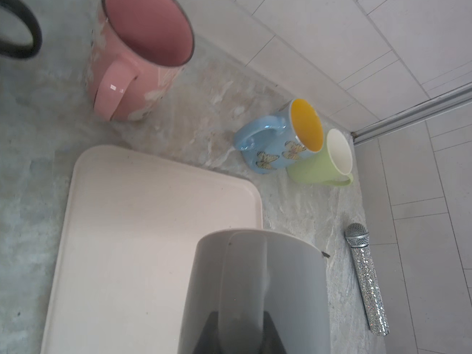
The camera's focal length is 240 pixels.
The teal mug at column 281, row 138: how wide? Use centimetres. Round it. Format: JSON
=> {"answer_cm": 8}
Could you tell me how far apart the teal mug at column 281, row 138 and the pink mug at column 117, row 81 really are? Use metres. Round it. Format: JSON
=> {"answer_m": 0.22}
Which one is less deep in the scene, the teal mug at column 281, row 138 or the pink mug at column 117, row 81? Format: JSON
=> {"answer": "pink mug"}
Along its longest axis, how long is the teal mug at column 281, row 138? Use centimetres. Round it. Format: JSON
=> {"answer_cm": 14}
